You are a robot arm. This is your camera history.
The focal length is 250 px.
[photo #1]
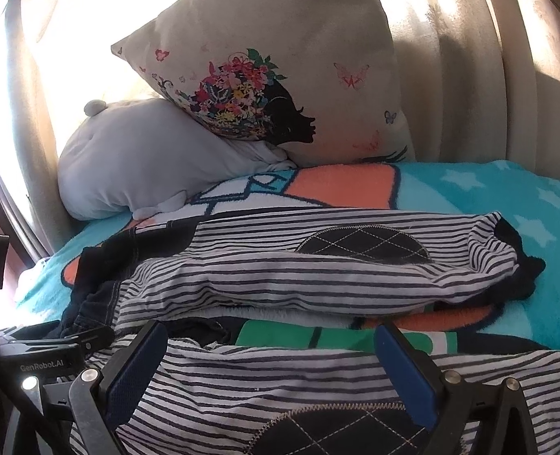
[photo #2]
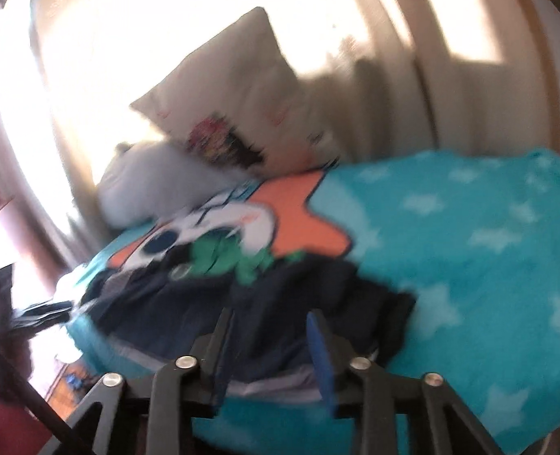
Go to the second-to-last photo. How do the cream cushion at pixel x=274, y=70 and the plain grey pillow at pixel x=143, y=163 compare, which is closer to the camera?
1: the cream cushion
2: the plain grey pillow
1
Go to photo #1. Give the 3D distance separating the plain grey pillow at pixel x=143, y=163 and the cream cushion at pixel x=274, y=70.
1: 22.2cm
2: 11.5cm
1
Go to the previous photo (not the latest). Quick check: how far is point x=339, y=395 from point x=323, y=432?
2.1cm.
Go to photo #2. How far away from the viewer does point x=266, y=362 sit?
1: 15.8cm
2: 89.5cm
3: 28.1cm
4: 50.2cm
1
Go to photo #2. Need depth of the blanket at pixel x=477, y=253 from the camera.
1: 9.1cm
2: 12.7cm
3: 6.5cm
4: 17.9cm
4
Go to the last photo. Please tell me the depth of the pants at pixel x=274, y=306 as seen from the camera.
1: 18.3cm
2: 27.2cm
1
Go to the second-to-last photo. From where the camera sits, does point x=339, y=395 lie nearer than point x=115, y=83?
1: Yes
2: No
1
